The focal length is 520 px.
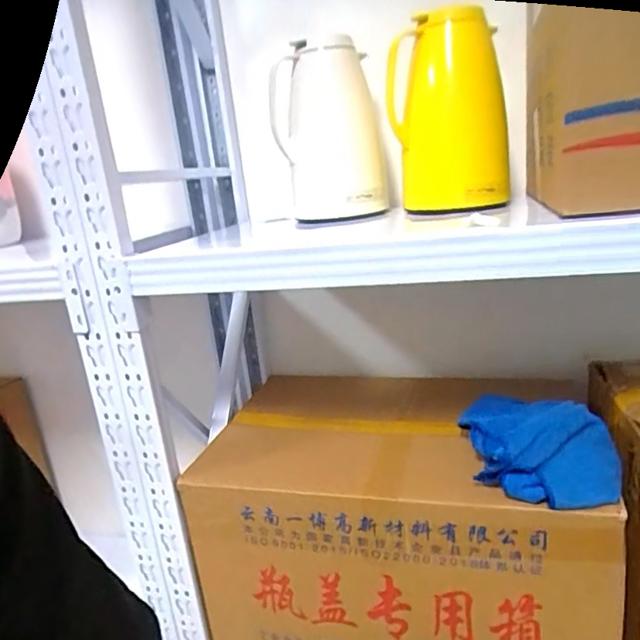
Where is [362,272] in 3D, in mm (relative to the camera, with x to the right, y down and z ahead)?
(47, -52, 578)

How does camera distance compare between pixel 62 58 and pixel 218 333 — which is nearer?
pixel 62 58

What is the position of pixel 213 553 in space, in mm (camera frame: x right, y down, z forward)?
(-158, 347, 775)

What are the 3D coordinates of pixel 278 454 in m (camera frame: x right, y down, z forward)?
(-0.064, 0.205, 0.796)

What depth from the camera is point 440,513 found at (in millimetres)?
640

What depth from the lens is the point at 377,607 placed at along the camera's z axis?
28.02 inches

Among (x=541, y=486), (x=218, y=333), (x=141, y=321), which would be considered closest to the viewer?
(x=541, y=486)

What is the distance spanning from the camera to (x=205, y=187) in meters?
1.047

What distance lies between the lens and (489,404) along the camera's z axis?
0.768 m

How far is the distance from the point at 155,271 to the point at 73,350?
0.188 meters

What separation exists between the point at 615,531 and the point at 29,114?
862 millimetres

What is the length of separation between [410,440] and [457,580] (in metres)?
0.212

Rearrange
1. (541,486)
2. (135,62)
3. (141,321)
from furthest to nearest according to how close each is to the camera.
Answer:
(135,62) → (141,321) → (541,486)

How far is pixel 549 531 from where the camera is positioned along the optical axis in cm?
60.9

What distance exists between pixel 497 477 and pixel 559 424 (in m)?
0.103

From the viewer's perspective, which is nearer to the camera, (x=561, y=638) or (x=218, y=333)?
(x=561, y=638)

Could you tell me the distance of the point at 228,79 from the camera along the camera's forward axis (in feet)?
3.302

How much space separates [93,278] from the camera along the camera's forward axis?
2.269 ft

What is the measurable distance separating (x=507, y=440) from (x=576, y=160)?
1.071 feet

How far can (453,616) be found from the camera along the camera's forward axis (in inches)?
26.86

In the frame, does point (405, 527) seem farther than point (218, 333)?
No

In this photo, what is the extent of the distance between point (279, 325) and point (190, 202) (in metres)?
0.311

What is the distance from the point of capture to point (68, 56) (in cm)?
61.6
